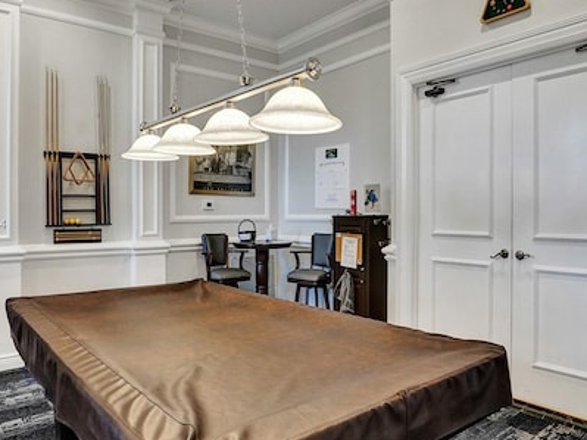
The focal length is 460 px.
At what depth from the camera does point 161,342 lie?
1777mm

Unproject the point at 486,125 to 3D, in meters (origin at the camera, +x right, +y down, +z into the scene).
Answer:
(1.33, -0.65, 3.23)

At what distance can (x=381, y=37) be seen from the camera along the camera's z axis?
4.54 metres

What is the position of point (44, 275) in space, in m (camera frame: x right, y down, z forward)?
(-2.16, 0.49, 3.99)

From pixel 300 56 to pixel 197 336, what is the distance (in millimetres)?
4378

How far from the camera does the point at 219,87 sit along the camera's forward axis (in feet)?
17.4

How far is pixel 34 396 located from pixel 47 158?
78.4 inches

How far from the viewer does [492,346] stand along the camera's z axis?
1628 mm

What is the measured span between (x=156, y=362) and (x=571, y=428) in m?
2.47

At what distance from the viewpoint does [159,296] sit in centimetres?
267

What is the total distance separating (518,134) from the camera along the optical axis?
120 inches

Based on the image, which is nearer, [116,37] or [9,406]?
[9,406]

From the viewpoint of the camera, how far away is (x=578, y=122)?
2.77 m

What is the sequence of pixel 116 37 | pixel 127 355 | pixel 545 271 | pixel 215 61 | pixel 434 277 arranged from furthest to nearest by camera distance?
pixel 215 61 → pixel 116 37 → pixel 434 277 → pixel 545 271 → pixel 127 355

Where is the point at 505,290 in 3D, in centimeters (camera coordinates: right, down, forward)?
(142, 47, 312)

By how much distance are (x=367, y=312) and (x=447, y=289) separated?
84 cm

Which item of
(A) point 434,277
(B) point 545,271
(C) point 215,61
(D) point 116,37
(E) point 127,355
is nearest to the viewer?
(E) point 127,355

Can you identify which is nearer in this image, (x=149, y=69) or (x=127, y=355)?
(x=127, y=355)

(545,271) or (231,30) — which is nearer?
(545,271)

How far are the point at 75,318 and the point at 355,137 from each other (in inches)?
135

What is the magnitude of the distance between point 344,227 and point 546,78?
198cm

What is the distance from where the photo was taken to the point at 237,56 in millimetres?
5448

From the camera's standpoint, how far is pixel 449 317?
3428mm
